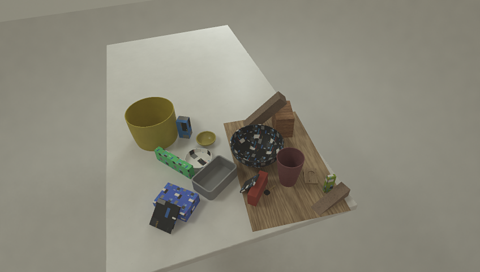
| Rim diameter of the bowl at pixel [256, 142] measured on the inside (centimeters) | 19.5 cm |
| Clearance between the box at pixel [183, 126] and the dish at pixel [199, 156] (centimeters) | 8.9 cm |
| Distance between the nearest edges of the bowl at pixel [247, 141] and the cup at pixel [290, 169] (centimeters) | 1.9 cm |
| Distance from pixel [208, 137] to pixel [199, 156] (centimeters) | 11.1 cm |
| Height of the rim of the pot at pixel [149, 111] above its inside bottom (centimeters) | 13.4 cm |
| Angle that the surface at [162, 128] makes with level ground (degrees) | 89 deg |
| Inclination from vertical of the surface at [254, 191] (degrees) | 90 deg |
